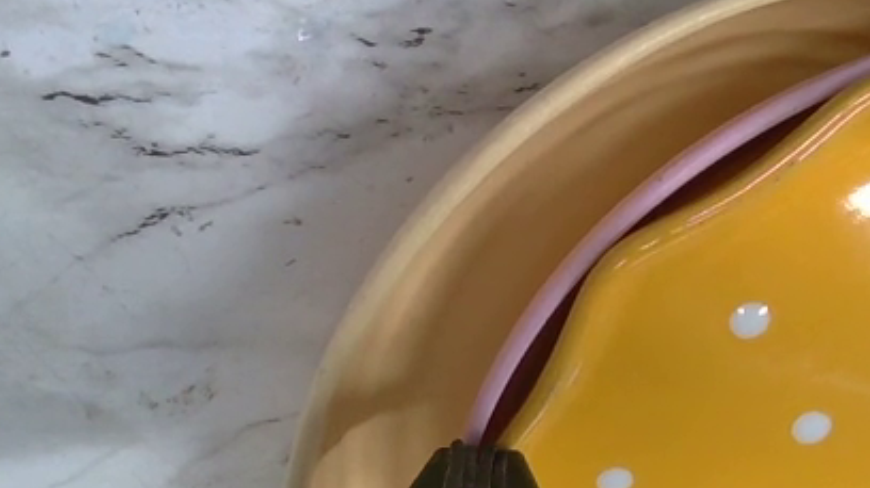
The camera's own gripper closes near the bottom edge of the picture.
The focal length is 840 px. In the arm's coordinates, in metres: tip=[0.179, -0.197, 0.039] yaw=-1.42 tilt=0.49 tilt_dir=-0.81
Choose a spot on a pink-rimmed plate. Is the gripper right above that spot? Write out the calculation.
Pink-rimmed plate: pixel (566, 288)
Going straight down, the gripper lands at: (445, 408)
Gap right in the image ≈ 0.017 m
Gap up in the image ≈ 0.032 m
Image right, in the arm's axes = (cos(yaw), sin(yaw)) = (cos(-1.42), sin(-1.42)) = (0.150, -0.989)
Image up, in the arm's axes = (-sin(yaw), cos(yaw)) = (0.989, 0.150)
Move = gap right · image right + gap up · image up = 0.017 · (0.150, -0.989) + 0.032 · (0.989, 0.150) = (0.034, -0.012) m
Goal = tip + move = (0.179, -0.197) + (0.034, -0.012) = (0.213, -0.209) m
Distance to move = √(0.034² + (-0.012)²) = 0.036 m
Lined up (within 0.02 m)? 0.036 ≥ 0.02, so no
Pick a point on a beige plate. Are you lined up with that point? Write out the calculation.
Beige plate: pixel (404, 299)
Going straight down, the gripper lands at: (445, 408)
Gap right in the image ≈ -0.007 m
Gap up in the image ≈ 0.027 m
Image right, in the arm's axes = (cos(yaw), sin(yaw)) = (cos(-1.42), sin(-1.42)) = (0.150, -0.989)
Image up, in the arm's axes = (-sin(yaw), cos(yaw)) = (0.989, 0.150)
Move = gap right · image right + gap up · image up = -0.007 · (0.150, -0.989) + 0.027 · (0.989, 0.150) = (0.026, 0.011) m
Goal = tip + move = (0.179, -0.197) + (0.026, 0.011) = (0.205, -0.186) m
Distance to move = √(0.026² + 0.011²) = 0.028 m
Lined up (within 0.02 m)? 0.028 ≥ 0.02, so no
